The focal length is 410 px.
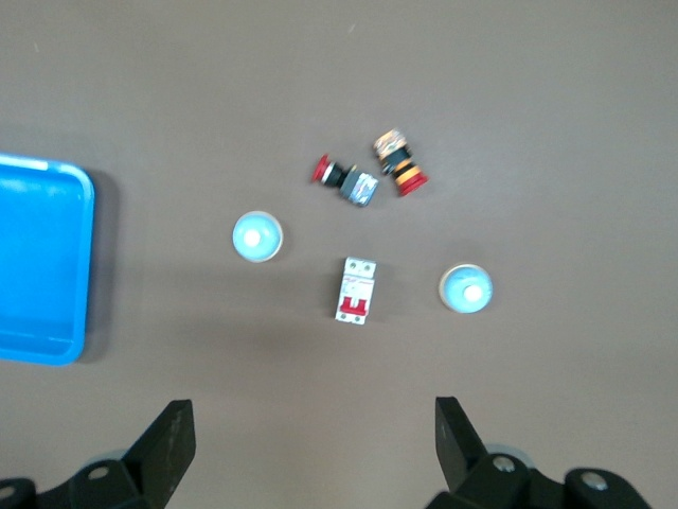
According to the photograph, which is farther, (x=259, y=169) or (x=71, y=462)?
(x=71, y=462)

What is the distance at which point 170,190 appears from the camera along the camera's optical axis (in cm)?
53.8

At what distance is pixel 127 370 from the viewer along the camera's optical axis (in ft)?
1.851

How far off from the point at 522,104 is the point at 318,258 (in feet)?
1.075

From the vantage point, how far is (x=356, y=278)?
1.577 feet

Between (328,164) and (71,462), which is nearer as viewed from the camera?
(328,164)

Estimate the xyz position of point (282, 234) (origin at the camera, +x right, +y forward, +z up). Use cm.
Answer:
(-7.8, 54.0, 2.8)

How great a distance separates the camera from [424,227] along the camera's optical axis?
537 mm

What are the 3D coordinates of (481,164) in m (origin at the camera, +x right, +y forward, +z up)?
(0.181, 0.528, 0.118)

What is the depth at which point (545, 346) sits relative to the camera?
1.801 ft

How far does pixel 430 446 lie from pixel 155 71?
622 millimetres

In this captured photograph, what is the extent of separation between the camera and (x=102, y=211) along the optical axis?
0.543 meters

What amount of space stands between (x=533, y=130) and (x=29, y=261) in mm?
688

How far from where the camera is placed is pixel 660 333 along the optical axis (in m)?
0.543

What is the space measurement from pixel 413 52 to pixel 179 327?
0.473 m

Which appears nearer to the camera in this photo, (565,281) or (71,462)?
(565,281)

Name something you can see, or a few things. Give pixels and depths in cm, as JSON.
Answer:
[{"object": "blue tray", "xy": [37, 266], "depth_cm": 54.8}, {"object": "white circuit breaker", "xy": [357, 292], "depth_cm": 48.0}]

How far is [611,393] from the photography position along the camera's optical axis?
0.553m
